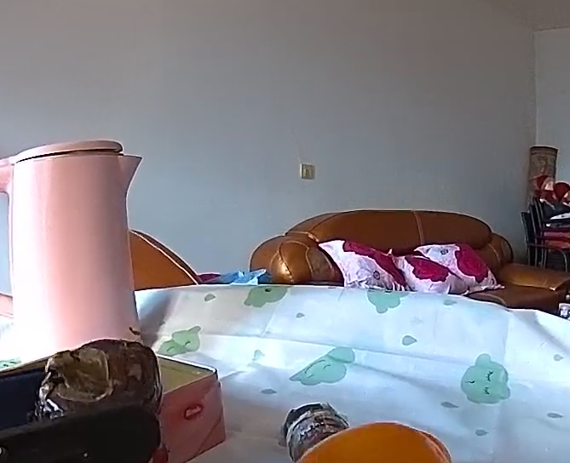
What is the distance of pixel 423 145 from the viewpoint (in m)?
3.727

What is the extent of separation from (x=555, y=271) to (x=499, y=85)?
1771 mm

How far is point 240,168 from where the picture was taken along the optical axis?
9.791 feet

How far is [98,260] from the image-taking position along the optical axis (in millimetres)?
497

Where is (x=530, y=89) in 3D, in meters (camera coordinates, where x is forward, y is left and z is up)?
(4.441, -2.214, 1.442)

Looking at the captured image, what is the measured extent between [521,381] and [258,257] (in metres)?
2.553

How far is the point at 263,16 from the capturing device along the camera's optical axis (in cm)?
302.6

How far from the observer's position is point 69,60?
8.052ft

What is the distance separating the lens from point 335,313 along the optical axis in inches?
20.51

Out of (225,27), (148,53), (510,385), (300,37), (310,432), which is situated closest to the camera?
(310,432)

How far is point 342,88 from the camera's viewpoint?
3.336m

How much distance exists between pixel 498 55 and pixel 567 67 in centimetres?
71.0

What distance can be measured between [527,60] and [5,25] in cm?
423.7

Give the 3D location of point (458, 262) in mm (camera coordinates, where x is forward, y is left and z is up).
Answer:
(3056, -1049, -169)

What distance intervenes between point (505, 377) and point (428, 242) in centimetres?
296.5

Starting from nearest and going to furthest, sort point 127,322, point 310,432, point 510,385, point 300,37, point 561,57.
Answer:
point 310,432 → point 510,385 → point 127,322 → point 300,37 → point 561,57

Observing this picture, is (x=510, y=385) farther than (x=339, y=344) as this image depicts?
No

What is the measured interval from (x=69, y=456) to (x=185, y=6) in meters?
3.028

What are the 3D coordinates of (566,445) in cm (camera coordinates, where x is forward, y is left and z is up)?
(28.8, -18.6, -13.6)

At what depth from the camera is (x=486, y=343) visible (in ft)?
1.445

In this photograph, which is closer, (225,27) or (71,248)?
(71,248)

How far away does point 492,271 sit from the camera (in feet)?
11.149

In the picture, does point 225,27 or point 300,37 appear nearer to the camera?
point 225,27
